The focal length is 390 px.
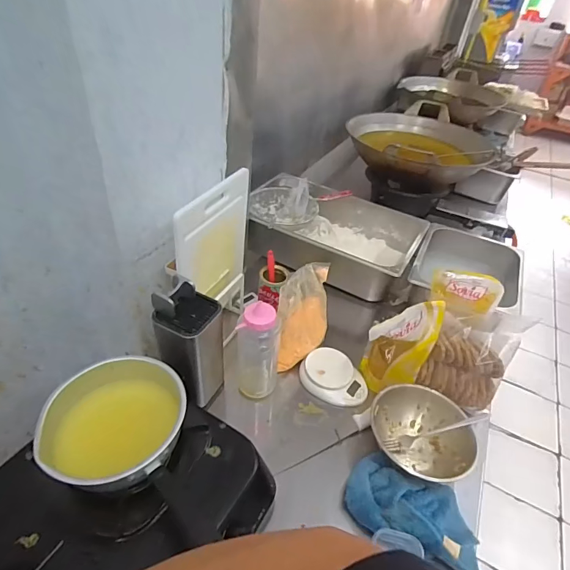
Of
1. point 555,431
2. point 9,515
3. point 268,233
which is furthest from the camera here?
point 555,431

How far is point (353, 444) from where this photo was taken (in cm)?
76.2

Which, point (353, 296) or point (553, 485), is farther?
point (553, 485)

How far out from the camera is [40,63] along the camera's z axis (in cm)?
53.4

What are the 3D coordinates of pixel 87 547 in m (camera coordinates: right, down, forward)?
(-0.296, 0.392, 0.579)

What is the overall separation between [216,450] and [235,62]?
0.728 metres

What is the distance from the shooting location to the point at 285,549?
0.269 m

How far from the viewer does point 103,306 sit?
2.739 feet

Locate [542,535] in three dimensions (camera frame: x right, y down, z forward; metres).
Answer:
(0.988, 0.962, 1.488)

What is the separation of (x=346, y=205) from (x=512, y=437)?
1407 millimetres

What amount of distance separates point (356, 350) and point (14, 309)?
787 mm

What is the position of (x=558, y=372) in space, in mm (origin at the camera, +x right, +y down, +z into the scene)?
(1490, 476, 2114)

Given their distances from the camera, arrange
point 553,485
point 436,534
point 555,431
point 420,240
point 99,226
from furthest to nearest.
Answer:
1. point 555,431
2. point 553,485
3. point 420,240
4. point 99,226
5. point 436,534

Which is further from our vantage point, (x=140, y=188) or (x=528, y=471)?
(x=528, y=471)

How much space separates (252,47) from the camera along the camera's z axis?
80.9 cm

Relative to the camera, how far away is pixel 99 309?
2.744ft

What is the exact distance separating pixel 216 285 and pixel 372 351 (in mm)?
381

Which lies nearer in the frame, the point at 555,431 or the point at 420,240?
the point at 420,240

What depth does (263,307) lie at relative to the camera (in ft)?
2.366

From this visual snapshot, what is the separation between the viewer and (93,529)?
58.9 cm

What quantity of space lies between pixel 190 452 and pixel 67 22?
61.4cm

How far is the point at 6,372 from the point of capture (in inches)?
31.72

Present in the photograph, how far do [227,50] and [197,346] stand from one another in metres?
0.561
